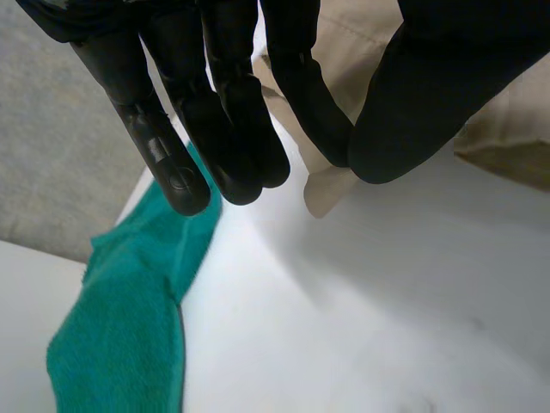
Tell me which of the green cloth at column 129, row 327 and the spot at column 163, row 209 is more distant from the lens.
The spot at column 163, row 209
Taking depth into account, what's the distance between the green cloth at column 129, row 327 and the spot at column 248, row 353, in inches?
5 in
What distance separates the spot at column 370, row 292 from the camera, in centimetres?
15 cm
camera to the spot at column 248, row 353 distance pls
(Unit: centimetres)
20 cm
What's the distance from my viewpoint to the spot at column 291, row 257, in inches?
8 in
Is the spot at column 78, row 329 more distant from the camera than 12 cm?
Yes
